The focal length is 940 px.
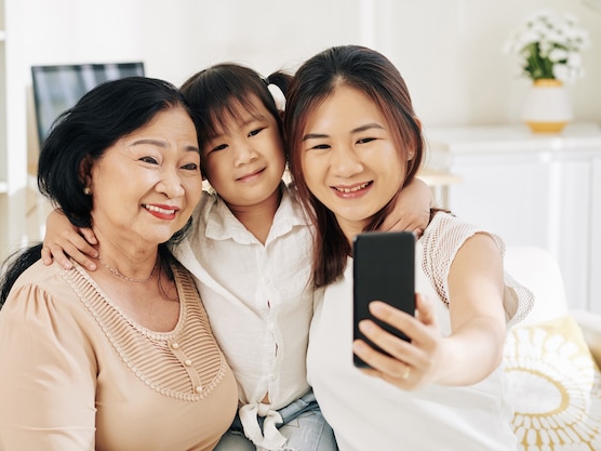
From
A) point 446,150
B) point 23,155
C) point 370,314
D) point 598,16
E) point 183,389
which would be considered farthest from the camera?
point 598,16

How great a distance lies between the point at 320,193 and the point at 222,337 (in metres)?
0.30

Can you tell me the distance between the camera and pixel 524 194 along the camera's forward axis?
10.5ft

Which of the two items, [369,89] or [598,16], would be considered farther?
[598,16]

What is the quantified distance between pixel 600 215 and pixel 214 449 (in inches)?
83.6

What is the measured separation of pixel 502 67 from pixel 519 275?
1725 mm

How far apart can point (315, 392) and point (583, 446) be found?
24.3 inches

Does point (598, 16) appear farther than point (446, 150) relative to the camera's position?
Yes

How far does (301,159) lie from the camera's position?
4.98ft

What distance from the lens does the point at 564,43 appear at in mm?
3305

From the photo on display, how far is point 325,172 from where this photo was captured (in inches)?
58.2

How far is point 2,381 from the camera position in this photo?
4.35ft

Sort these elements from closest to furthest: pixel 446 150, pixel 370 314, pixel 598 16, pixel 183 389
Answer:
pixel 370 314, pixel 183 389, pixel 446 150, pixel 598 16

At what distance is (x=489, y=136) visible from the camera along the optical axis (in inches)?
127

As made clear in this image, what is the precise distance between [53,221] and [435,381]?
0.77 metres

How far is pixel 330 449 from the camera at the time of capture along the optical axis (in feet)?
5.25

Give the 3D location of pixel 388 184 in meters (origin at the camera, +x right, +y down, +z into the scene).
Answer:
(0.14, -0.06, 1.49)

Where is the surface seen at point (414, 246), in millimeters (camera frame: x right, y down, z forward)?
(127, 23, 1050)

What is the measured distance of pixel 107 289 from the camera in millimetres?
1463

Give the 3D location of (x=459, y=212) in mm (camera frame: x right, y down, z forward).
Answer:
(529, -43, 3118)

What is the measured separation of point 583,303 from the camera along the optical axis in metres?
3.33

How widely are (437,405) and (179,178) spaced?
534 millimetres

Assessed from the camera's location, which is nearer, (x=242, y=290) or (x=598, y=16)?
(x=242, y=290)
